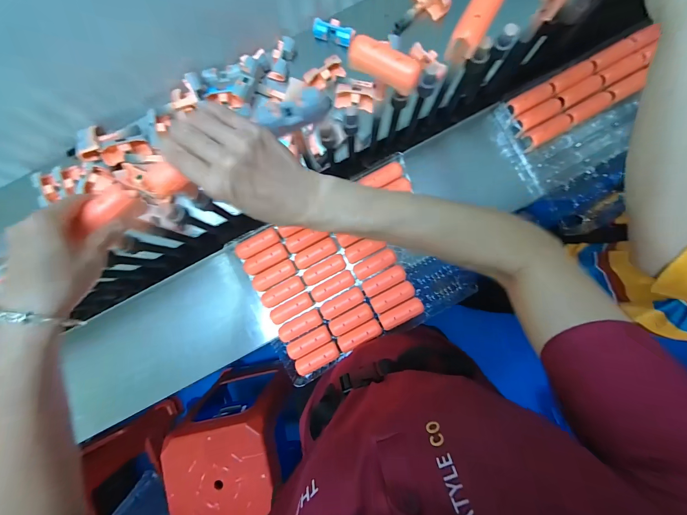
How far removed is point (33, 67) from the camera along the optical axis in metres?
0.44

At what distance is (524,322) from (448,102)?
38.1 cm

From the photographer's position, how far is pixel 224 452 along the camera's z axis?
77.2cm

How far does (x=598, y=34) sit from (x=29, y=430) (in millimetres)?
880

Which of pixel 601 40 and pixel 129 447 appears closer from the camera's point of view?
pixel 601 40

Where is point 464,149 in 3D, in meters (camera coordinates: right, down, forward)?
(0.295, -0.262, 0.735)

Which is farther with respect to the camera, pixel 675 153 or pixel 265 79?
pixel 265 79

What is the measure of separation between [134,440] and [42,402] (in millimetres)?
1274

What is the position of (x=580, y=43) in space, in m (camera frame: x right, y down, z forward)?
(0.397, -0.358, 0.505)

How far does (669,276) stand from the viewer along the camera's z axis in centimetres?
28.1

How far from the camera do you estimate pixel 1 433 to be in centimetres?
22.3

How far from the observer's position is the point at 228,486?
2.485 ft

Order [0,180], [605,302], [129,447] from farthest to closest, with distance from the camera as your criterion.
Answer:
1. [129,447]
2. [0,180]
3. [605,302]

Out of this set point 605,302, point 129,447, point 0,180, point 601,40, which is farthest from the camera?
point 129,447

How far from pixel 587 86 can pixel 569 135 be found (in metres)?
0.09

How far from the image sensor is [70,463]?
0.26m

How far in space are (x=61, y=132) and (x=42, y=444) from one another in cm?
51.8

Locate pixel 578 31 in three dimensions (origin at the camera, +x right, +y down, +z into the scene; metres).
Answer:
(0.380, -0.365, 0.487)

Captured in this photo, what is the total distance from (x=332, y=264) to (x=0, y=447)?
39.7 cm

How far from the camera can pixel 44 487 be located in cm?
24.3

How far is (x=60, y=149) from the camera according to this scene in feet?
1.79

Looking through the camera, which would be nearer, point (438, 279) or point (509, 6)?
point (438, 279)

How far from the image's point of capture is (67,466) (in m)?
0.26
